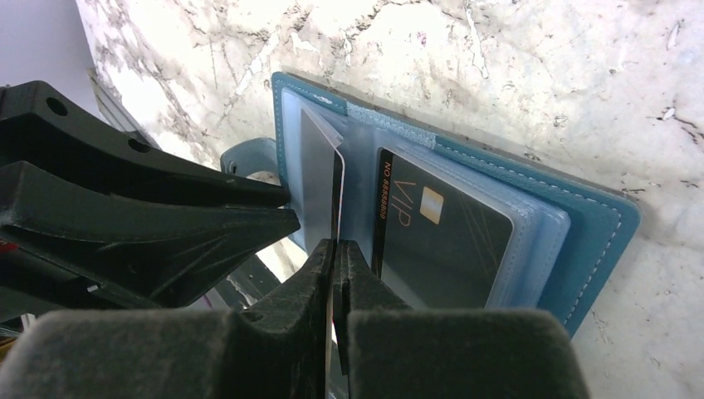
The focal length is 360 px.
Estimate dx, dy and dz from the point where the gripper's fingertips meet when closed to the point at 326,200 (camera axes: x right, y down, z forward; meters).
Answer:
(-0.006, -0.019, 0.015)

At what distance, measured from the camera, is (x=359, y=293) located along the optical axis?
88 mm

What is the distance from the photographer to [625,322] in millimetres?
100

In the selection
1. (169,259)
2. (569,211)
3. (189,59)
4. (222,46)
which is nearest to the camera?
(569,211)

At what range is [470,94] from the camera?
112 mm

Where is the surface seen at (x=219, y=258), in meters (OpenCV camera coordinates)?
(-0.069, 0.029, 0.184)

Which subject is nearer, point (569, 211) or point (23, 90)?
point (569, 211)

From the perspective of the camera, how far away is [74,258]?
0.417ft

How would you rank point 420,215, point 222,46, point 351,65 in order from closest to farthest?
point 420,215 < point 351,65 < point 222,46

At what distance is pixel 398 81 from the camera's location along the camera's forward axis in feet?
0.43

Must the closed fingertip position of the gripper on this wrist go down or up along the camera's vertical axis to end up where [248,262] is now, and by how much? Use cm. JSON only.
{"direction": "down", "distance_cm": 3.4}

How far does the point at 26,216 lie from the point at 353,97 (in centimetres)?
11.6

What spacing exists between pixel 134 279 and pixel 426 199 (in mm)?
130

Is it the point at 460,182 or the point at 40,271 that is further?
the point at 40,271

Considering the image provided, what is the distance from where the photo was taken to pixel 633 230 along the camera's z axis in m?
0.09

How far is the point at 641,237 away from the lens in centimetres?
9.1

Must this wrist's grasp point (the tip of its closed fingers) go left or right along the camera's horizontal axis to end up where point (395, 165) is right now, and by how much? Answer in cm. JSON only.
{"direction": "right", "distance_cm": 2.1}

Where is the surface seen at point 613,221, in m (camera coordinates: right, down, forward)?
(0.066, 0.005, 0.090)

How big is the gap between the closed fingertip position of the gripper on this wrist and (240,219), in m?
0.05

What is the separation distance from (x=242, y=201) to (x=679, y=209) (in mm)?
171

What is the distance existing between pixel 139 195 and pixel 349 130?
0.336ft

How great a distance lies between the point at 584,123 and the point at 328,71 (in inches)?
4.03

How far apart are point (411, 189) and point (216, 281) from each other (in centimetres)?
12.1

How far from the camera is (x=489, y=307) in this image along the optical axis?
0.373 ft

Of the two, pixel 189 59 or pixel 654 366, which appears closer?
pixel 654 366

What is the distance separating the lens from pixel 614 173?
90 mm

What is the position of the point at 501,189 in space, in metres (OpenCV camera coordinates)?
(0.042, -0.004, 0.104)
